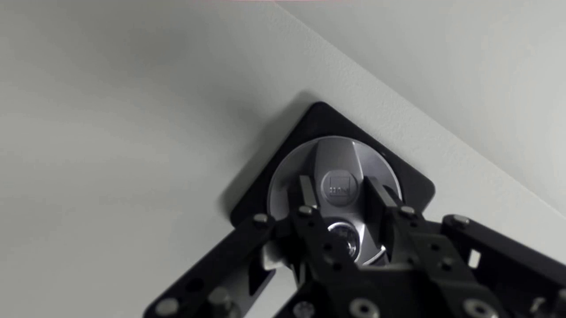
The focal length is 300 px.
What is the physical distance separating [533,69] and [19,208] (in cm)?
33.4

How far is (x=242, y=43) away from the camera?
20.7 cm

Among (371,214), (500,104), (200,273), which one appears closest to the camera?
(200,273)

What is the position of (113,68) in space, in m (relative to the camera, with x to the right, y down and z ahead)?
(-0.108, -0.059, 0.199)

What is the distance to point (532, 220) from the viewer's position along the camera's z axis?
0.23 metres

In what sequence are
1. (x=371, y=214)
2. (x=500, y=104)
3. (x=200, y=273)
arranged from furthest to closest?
(x=500, y=104) > (x=371, y=214) > (x=200, y=273)

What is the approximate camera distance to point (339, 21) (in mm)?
211

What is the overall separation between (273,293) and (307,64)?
160 mm

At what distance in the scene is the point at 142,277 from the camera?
188 millimetres

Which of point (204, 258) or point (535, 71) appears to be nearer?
point (204, 258)

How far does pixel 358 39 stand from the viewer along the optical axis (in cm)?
21.2

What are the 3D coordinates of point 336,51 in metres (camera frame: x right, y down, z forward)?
(0.042, -0.076, 0.215)

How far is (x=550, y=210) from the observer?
0.23 meters

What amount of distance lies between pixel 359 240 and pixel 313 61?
0.413ft

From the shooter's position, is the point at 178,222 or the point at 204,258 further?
the point at 178,222

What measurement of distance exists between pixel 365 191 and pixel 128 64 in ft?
0.56

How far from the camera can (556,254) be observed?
0.742 feet

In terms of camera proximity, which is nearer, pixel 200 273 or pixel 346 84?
pixel 200 273

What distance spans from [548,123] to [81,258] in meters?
0.32

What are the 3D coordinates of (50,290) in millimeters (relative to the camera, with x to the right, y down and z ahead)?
(-136, 79, 181)

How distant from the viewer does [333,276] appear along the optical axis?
0.08 metres

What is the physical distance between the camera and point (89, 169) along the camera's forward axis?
0.623ft

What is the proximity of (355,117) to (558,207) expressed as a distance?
168 millimetres
